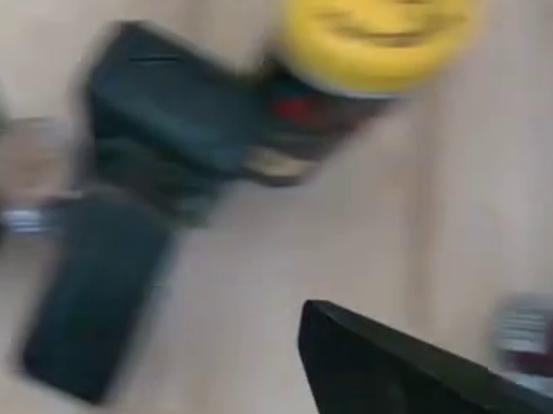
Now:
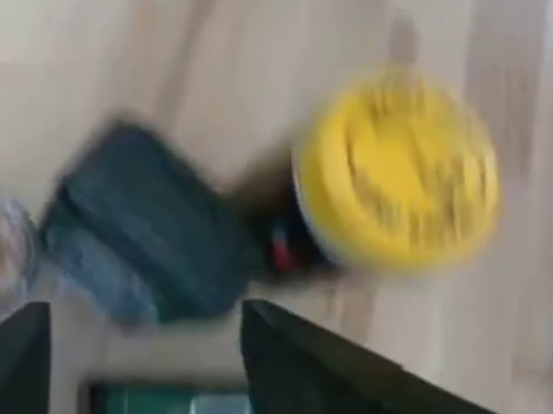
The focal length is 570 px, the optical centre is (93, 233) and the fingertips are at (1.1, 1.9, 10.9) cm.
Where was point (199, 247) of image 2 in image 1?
[206, 117]
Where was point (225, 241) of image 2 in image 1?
[232, 107]
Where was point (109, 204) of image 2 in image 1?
[120, 93]
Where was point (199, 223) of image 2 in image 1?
[202, 96]
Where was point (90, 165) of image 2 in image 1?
[100, 68]
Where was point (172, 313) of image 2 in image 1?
[196, 182]
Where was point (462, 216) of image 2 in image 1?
[452, 20]
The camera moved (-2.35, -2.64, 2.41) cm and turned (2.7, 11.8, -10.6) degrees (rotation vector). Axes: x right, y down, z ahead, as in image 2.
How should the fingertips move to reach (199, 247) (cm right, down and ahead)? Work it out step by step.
Match in image 1: (206, 117)
Lens distortion: small
With the camera's turn undone = (206, 117) rotated by (-2.7, -11.8, 10.6) degrees = (104, 158)
Parallax in x = 104 - 199 = -95 px
Pixels from centre = 104 - 93 = 11 px
Depth = (focal length · move right - pixels from centre · move ahead) / parallax = (570 · (-2.35) - 11 · 2.41) / (-95) = (-1339.5 - 26.51) / (-95) = -1366.01 / (-95) = 14.4 cm
Right of the camera = (x - centre x) · depth / focal length = (199 - 93) · 14.4 / 570 = 2.7 cm
Down from the camera = (y - centre y) · depth / focal length = (247 - 233) · 14.4 / 570 = 0.4 cm
From the fingertips = (right, down, depth) - fingertips = (2.7, 0.4, 14.4) - (1.1, 1.9, 10.9) = (1.6, -1.5, 3.5) cm
Is that point where the fingertips would close? no
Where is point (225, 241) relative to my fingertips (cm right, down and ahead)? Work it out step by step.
Match in image 1: (232, 107)
Lens distortion: small
With the camera's turn undone = (232, 107) rotated by (-2.7, -11.8, 10.6) degrees = (129, 154)
Parallax in x = 129 - 225 = -96 px
Pixels from centre = 129 - 93 = 36 px
Depth = (focal length · move right - pixels from centre · move ahead) / parallax = (570 · (-2.35) - 36 · 2.41) / (-96) = (-1339.5 - 86.76) / (-96) = -1426.26 / (-96) = 14.9 cm
Right of the camera = (x - centre x) · depth / focal length = (225 - 93) · 14.9 / 570 = 3.5 cm
Down from the camera = (y - centre y) · depth / focal length = (241 - 233) · 14.9 / 570 = 0.2 cm
From the fingertips = (right, down, depth) - fingertips = (3.5, 0.2, 14.9) - (1.1, 1.9, 10.9) = (2.4, -1.7, 4.0) cm
Is that point where the fingertips would close? no
